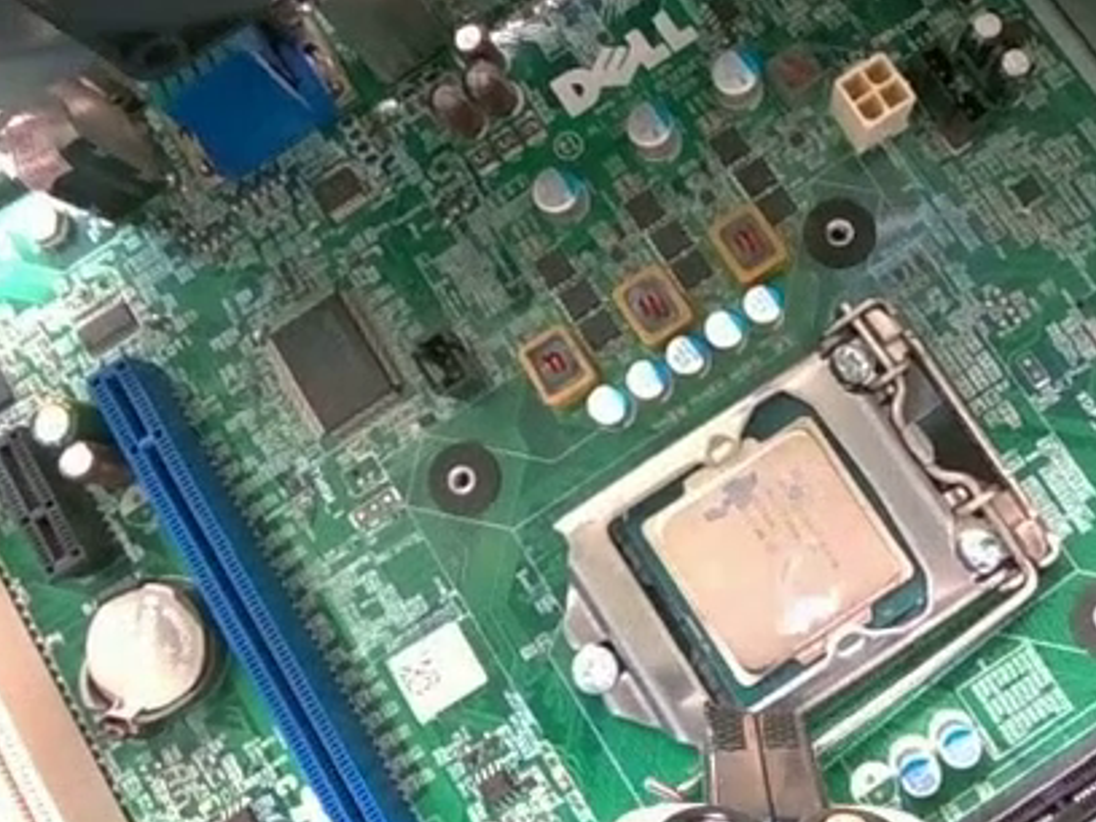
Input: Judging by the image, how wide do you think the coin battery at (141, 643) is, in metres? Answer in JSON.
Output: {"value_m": 0.023}
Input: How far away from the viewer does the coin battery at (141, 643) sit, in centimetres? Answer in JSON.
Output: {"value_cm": 16.9}
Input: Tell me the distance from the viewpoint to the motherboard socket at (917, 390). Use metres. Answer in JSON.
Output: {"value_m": 0.173}
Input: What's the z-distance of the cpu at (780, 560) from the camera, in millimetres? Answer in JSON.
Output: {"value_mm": 165}
